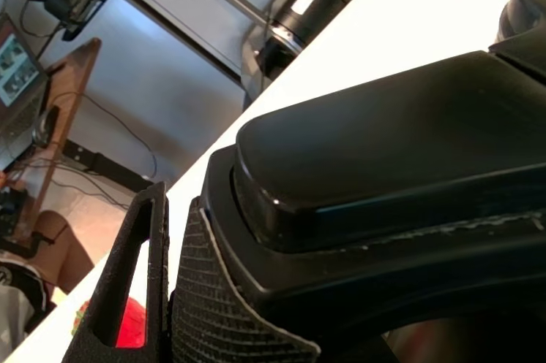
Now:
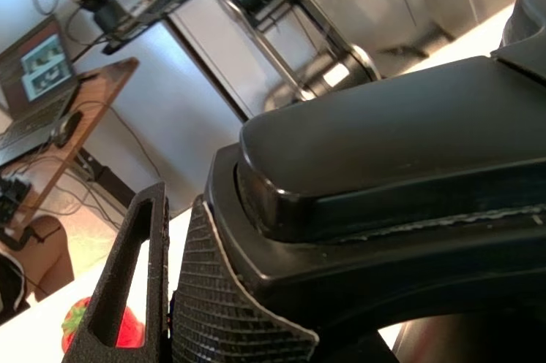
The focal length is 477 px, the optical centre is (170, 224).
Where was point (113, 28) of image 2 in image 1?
[67, 13]
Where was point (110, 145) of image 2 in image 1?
[96, 129]
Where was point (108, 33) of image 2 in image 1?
[64, 19]
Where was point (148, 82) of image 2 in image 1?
[120, 55]
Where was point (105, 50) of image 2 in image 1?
[64, 37]
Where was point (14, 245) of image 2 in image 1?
[25, 252]
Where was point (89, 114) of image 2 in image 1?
[65, 106]
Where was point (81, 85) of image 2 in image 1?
[51, 79]
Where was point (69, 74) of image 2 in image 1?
[37, 71]
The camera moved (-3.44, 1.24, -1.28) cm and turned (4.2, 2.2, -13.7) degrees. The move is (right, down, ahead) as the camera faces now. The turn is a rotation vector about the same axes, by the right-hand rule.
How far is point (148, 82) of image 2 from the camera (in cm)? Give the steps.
In image 1: (120, 55)
Lens distortion: small
With the camera's turn undone = (120, 55) rotated by (-4.2, -2.2, 13.7) degrees = (140, 84)
Disparity in x = 140 − 148 = -8 px, too small to triangulate
Estimated depth ≈ 169.2 cm
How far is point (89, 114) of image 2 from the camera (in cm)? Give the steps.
In image 1: (65, 106)
Lens distortion: small
With the camera's turn undone = (65, 106) rotated by (-4.2, -2.2, 13.7) degrees = (74, 118)
Disparity in x = 74 − 89 = -15 px
Pixels from centre = 74 − 170 = -96 px
Depth = (focal length × move right − pixels from centre × move ahead) ÷ disparity = (477 × (-3.44) − (-96) × (-1.28)) ÷ (-15) = (-1640.88 − 122.88) ÷ (-15) = -1763.76 ÷ (-15) = 117.6 cm
